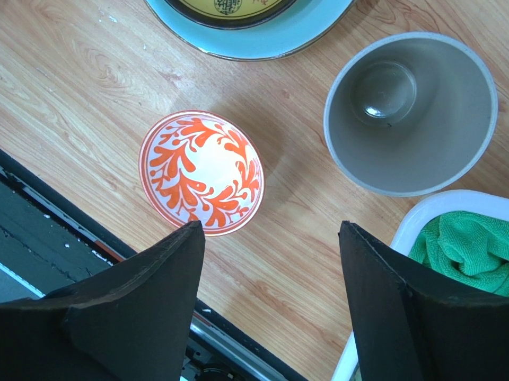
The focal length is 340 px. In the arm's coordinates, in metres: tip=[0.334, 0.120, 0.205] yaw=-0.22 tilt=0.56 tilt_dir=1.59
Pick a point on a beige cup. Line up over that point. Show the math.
Beige cup: pixel (411, 109)
Where the gripper would land: (302, 141)
Offset right in the picture ≈ 0.094 m
Offset up in the picture ≈ 0.032 m
Picture right, in the arm's axes = (cos(yaw), sin(yaw)) = (cos(-0.22), sin(-0.22)) = (0.976, -0.218)
Picture up, in the arm's axes = (-sin(yaw), cos(yaw)) = (0.218, 0.976)
Move = offset right * picture right + offset up * picture up = 0.094 * (0.976, -0.218) + 0.032 * (0.218, 0.976) = (0.099, 0.011) m
Target = tip + move = (0.334, 0.120) + (0.099, 0.011) = (0.433, 0.131) m
Length of the move = sqrt(0.099^2 + 0.011^2) = 0.100 m
Lined up already (within 0.02 m)? 0.100 >= 0.02, so no
